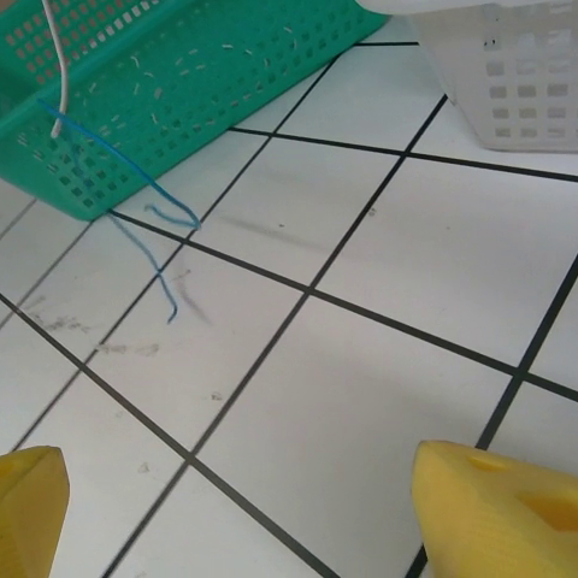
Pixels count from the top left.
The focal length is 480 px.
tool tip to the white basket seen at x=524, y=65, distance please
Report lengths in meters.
0.183 meters

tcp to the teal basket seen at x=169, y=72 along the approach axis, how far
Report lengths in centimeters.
25.7 centimeters

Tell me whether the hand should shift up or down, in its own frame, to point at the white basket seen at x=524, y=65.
up

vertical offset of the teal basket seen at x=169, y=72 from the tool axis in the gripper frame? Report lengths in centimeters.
6.4 centimeters up

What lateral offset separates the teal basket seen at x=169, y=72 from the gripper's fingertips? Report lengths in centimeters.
4.0 centimeters to the left

